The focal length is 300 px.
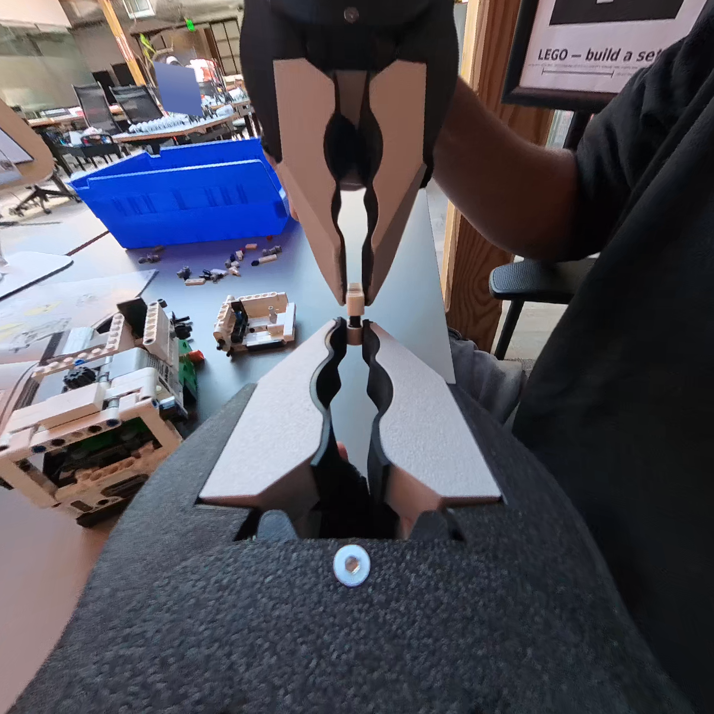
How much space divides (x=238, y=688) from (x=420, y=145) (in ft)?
0.539

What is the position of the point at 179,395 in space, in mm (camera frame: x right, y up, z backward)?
(-120, -26, -201)

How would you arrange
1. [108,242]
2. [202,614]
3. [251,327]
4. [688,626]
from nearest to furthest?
[202,614]
[688,626]
[251,327]
[108,242]

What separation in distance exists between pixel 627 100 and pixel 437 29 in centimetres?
22.7

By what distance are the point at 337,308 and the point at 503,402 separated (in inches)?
8.76

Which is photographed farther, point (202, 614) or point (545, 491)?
point (545, 491)

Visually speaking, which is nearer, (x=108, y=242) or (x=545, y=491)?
(x=545, y=491)

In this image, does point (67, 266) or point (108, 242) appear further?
point (108, 242)

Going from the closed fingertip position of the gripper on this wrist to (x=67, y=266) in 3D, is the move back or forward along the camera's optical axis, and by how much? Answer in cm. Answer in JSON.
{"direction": "forward", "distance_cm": 31.1}

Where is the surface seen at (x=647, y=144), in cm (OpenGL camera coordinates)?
(22.3, 16.3, -23.0)

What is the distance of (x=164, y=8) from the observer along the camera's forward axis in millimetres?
4966

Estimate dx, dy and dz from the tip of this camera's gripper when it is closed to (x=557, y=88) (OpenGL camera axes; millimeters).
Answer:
(306, 395, -305)

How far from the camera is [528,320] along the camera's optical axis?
4.541 ft

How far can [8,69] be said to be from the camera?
171.83 inches

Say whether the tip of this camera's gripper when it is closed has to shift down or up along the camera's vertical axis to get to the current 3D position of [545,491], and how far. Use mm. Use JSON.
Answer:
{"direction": "down", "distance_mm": 44}

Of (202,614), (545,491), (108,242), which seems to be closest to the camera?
(202,614)

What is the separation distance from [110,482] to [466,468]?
194 millimetres

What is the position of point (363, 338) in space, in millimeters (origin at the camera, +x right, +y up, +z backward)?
(3, 8, -133)

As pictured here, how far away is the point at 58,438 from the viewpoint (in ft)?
0.489

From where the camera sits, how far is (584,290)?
0.785 ft

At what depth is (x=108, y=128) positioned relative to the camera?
3.804 m

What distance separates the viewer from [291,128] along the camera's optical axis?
0.124 m

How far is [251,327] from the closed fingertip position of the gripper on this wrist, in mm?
172

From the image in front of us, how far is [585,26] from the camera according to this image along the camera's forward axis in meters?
0.404

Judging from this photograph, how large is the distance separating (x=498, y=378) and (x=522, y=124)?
592 millimetres

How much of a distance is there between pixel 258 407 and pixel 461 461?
5.7 centimetres

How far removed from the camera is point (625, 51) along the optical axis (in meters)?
0.389
